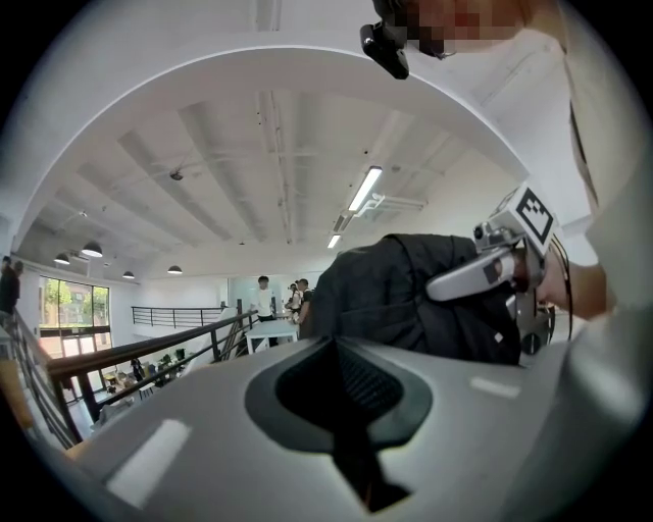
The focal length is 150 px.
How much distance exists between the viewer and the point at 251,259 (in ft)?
19.812

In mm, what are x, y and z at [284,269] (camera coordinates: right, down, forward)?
(-1873, 338, 6158)

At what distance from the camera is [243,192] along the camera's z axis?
10.424ft

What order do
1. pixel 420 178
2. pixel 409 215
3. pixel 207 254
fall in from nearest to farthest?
1. pixel 420 178
2. pixel 409 215
3. pixel 207 254

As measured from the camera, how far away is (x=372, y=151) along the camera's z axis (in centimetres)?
223.3

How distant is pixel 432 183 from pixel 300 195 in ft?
9.787

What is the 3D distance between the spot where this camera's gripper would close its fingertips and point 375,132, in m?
2.850

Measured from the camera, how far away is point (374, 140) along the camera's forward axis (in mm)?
2079

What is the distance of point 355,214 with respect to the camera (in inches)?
127.83

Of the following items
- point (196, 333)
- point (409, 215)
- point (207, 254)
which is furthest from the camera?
point (207, 254)

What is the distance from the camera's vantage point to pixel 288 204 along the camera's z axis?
358.5cm

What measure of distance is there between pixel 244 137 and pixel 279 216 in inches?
108.10

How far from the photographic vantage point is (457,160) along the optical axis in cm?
200.7

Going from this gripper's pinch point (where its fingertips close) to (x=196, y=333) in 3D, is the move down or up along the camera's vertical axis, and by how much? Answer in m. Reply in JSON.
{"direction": "down", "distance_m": 0.629}

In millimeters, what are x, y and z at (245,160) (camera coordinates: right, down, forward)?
(-1547, -1853, 2320)

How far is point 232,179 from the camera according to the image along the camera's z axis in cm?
272.3

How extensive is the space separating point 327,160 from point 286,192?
1.139 meters

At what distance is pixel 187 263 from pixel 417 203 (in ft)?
27.903

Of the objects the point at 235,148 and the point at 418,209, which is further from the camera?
the point at 418,209

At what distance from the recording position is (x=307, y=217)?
4638 mm

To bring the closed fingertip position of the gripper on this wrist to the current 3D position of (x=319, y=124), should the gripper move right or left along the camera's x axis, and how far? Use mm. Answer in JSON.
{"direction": "left", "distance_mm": 155}

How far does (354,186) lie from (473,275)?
11.398ft

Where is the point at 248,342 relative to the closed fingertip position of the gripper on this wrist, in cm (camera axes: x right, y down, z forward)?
(-125.3, 118.3, 193.3)

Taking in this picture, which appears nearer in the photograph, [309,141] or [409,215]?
[309,141]

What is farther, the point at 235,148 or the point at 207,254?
the point at 207,254

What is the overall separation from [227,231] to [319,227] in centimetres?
352.6

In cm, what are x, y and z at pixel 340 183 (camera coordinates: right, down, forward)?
(22.7, -172.6, 316.2)
